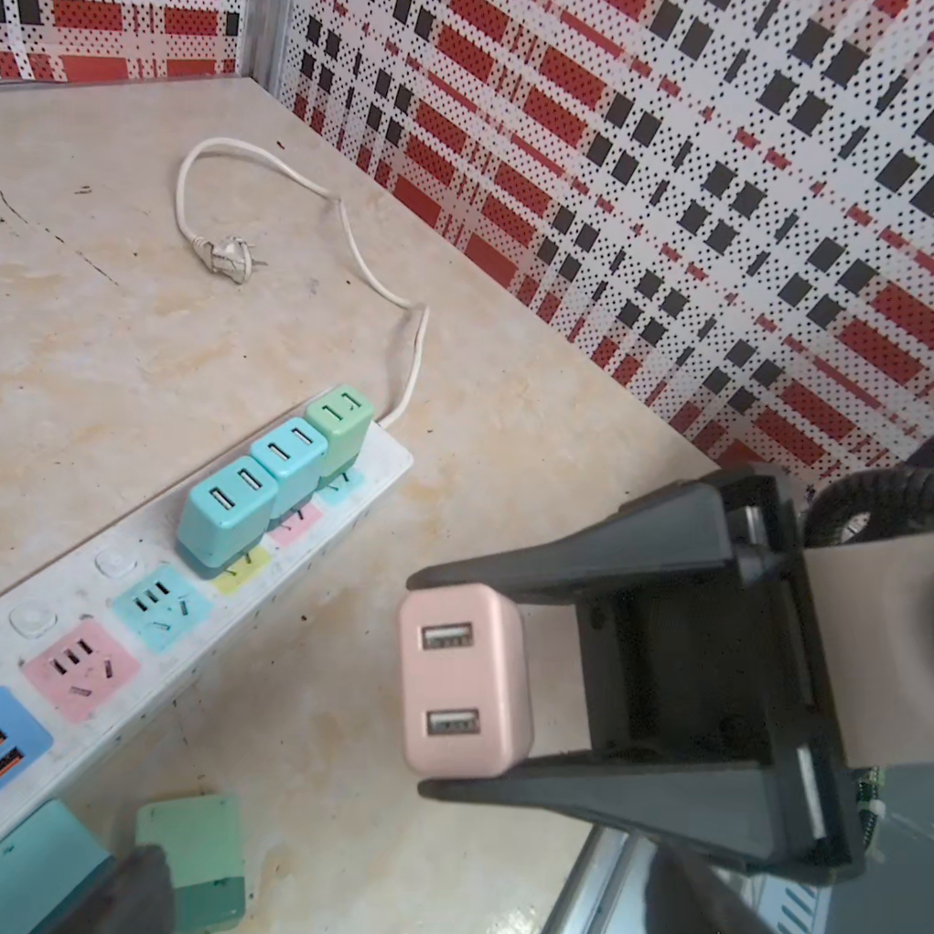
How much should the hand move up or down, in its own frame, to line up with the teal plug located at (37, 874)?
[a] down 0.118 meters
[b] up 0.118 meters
a
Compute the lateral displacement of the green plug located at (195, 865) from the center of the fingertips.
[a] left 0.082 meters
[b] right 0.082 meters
a
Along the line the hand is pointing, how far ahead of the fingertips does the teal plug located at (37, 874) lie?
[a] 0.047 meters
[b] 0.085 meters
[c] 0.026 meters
b
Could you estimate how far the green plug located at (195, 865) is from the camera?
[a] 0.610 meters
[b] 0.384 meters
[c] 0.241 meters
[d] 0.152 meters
c
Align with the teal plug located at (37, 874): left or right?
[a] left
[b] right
a
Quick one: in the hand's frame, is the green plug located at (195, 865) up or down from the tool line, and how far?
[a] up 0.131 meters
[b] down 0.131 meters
b
